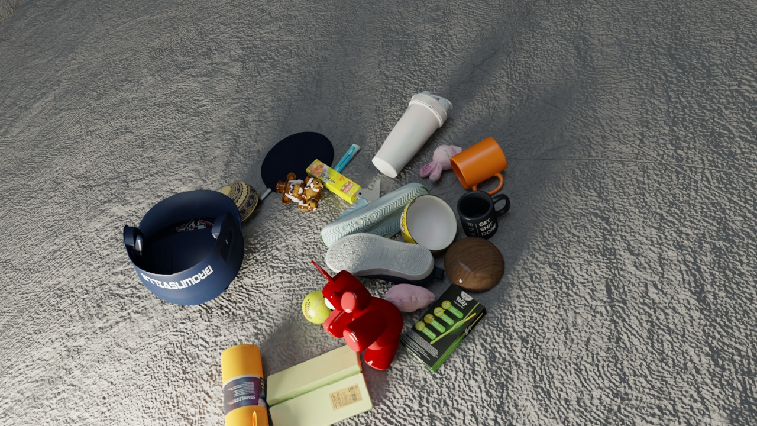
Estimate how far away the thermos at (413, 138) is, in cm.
126.8
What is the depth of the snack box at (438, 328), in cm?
99.7
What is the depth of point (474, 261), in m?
1.024
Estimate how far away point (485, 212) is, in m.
1.047
